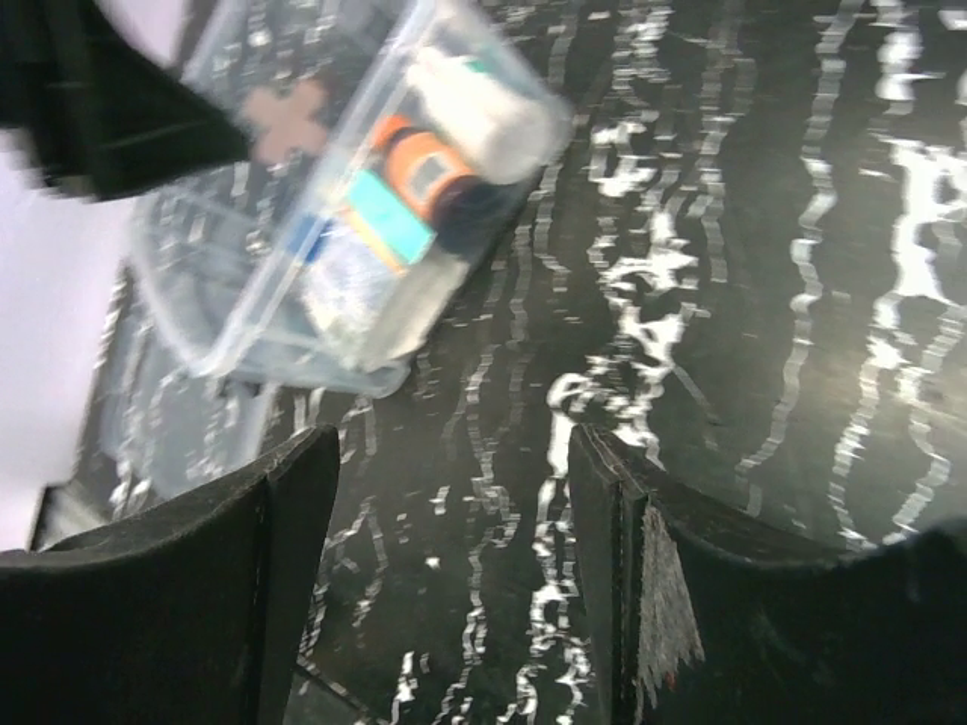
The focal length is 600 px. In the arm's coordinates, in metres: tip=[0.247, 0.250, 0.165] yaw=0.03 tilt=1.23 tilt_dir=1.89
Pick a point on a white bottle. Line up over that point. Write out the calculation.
White bottle: pixel (505, 135)
Where the gripper would land: (668, 469)
Gap right in the picture ≈ -0.053 m
Gap up in the picture ≈ 0.168 m
Picture right, in the arm's axes = (cos(yaw), sin(yaw)) = (cos(0.03), sin(0.03)) = (1.000, 0.030)
Picture up, in the arm's axes = (-sin(yaw), cos(yaw)) = (-0.030, 1.000)
Move = gap right × picture right + gap up × picture up = -0.053 × (1.000, 0.030) + 0.168 × (-0.030, 1.000) = (-0.058, 0.166) m
New position = tip + move = (0.247, 0.250) + (-0.058, 0.166) = (0.189, 0.416) m
Length of the move = √((-0.058)² + 0.166²) = 0.176 m
Lined up before the move (within 0.02 m)? 0.176 ≥ 0.02, so no
